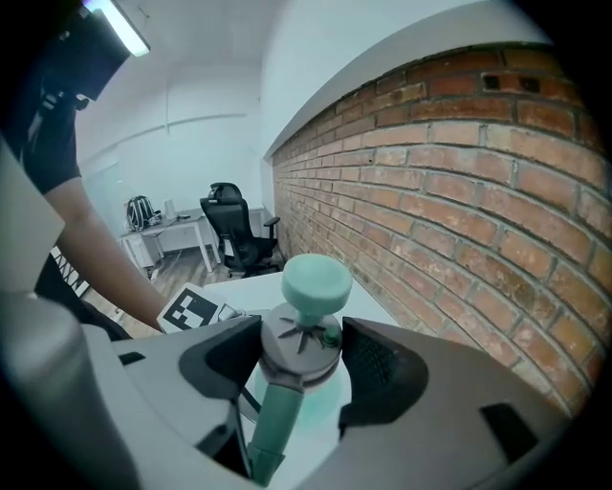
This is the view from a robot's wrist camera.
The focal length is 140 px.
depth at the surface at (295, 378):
7.7 centimeters
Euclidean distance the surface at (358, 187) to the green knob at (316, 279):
51.3 centimeters
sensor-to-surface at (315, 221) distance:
87.5 centimeters
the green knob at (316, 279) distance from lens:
6.6 centimeters
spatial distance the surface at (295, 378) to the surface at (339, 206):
61.7 centimeters
